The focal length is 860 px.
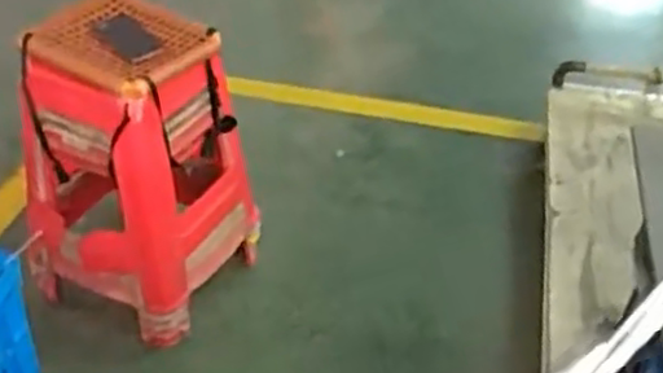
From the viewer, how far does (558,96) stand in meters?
2.451

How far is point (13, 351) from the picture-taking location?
1148 millimetres

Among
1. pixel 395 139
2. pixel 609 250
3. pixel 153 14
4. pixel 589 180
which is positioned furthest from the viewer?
pixel 395 139

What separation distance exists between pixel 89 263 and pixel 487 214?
95.0 centimetres

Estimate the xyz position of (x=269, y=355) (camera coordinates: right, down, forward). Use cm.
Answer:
(-12.8, 35.3, 179.2)

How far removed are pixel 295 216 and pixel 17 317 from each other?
104.0 cm

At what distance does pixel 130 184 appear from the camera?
1630 millimetres

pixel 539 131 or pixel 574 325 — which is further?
pixel 539 131

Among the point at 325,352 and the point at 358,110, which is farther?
the point at 358,110

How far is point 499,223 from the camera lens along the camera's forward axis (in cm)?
207.4

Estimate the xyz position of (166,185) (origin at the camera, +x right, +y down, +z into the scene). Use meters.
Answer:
(-0.316, -0.001, 1.658)

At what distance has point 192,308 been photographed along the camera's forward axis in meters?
1.885

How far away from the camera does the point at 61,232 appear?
1.806 metres

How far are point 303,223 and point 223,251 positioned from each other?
314 mm

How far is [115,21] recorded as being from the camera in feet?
5.439

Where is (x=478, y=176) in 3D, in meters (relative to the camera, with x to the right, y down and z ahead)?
(0.395, -0.026, 2.284)

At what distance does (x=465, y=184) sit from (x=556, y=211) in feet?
0.948

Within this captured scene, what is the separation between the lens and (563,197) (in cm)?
210.8

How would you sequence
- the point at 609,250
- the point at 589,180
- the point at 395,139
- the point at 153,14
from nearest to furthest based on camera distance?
the point at 153,14 → the point at 609,250 → the point at 589,180 → the point at 395,139

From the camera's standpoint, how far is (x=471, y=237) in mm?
2041

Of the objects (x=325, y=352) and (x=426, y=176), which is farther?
(x=426, y=176)

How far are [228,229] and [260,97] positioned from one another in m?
0.901

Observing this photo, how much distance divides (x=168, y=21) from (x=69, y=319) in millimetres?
660
